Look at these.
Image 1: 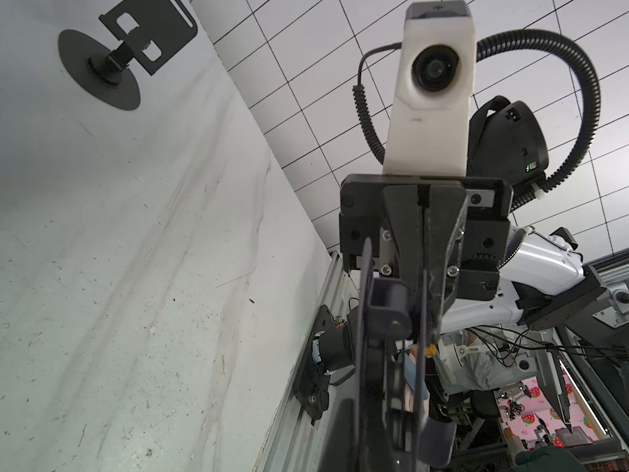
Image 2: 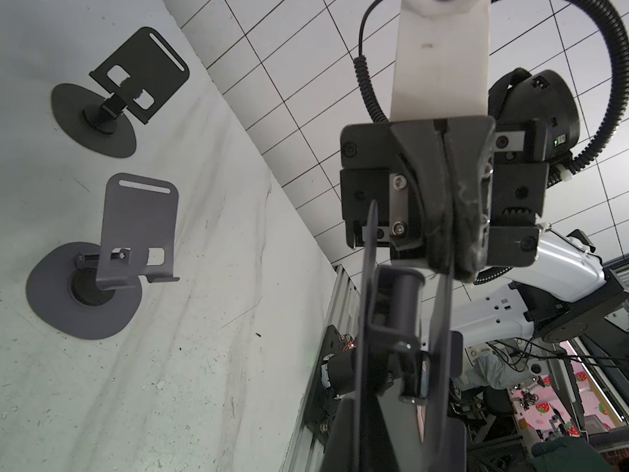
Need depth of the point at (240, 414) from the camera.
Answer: 36.4 cm
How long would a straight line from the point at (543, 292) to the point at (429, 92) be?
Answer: 37.8 cm
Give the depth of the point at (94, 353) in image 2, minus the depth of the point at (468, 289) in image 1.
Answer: 10.1 cm
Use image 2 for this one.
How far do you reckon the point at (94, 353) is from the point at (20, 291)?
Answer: 6.8 cm
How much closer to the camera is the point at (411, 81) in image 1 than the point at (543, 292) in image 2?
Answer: 24.7 cm
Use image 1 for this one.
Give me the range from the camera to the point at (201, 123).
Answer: 50.9 cm
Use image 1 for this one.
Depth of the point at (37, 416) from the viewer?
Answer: 22.4 cm
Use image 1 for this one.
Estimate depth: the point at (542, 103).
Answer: 55.8 cm
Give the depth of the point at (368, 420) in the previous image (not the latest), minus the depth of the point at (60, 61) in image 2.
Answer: -28.9 cm
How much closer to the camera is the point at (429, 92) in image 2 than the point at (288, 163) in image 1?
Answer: 59.8 cm
